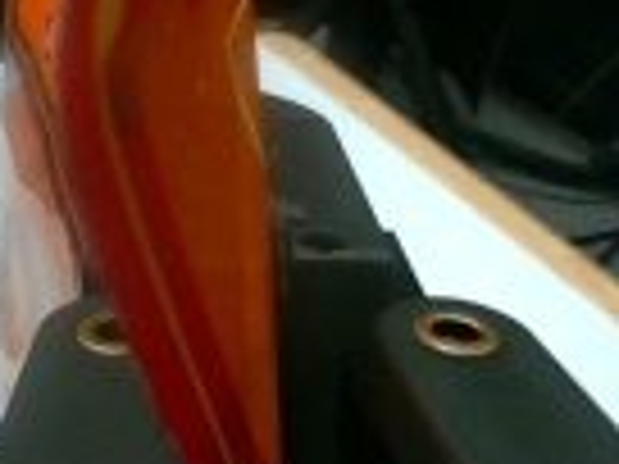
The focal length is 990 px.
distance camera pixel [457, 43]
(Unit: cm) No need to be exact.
179 cm
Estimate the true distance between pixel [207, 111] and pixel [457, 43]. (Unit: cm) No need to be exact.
177 cm
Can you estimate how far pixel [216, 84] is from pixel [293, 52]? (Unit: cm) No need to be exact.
73 cm
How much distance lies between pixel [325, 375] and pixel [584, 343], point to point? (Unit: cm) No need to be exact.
50 cm
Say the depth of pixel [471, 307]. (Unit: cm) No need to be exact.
8 cm
